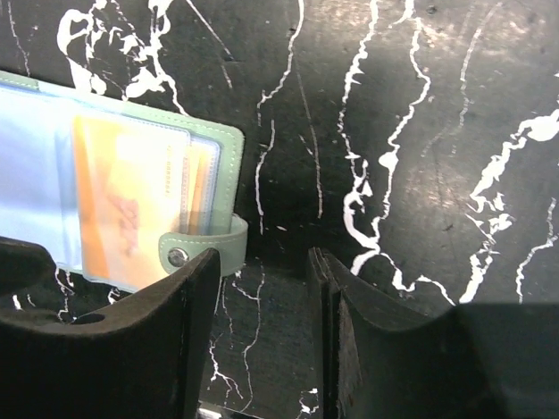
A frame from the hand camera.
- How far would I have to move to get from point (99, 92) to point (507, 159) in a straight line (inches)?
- 7 in
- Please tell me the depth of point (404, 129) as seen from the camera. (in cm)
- 14 cm
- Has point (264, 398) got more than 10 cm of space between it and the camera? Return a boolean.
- True
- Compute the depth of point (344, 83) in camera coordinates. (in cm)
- 14 cm
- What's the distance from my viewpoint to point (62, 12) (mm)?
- 154 mm
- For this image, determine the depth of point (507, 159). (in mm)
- 135 mm
